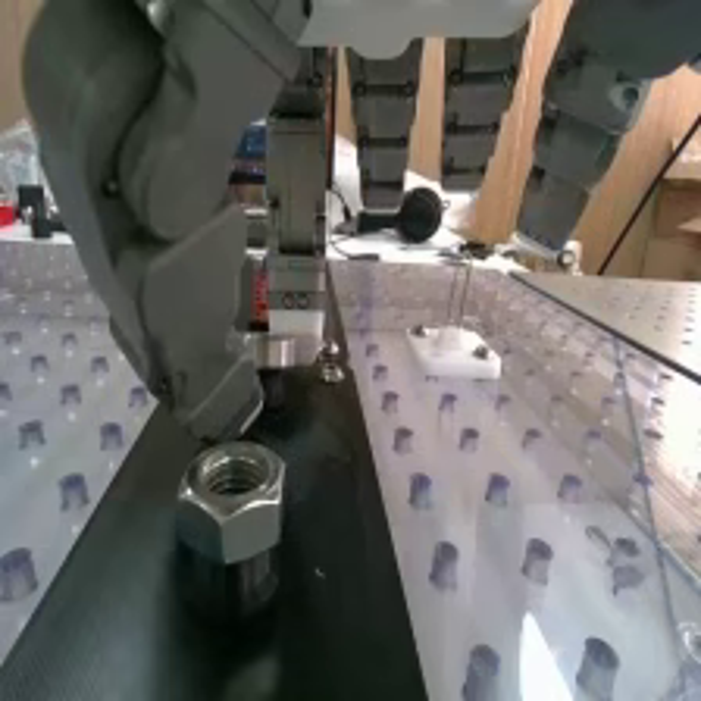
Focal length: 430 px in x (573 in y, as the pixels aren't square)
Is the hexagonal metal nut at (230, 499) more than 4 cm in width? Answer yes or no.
no
